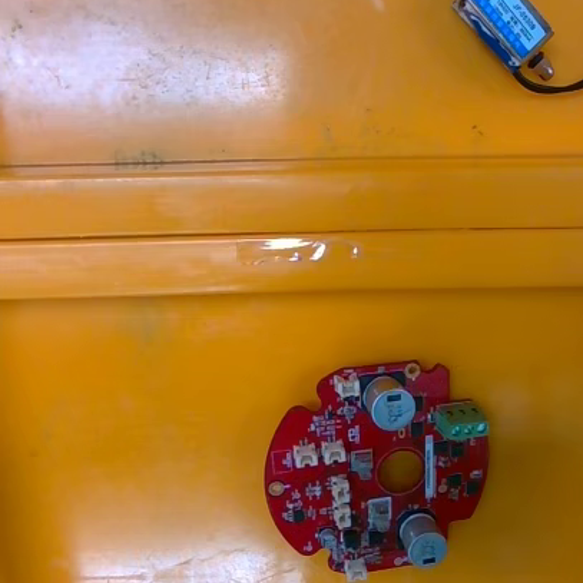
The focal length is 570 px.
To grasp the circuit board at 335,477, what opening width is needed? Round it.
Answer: 9 centimetres.
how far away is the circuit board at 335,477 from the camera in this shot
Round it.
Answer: 22 centimetres.
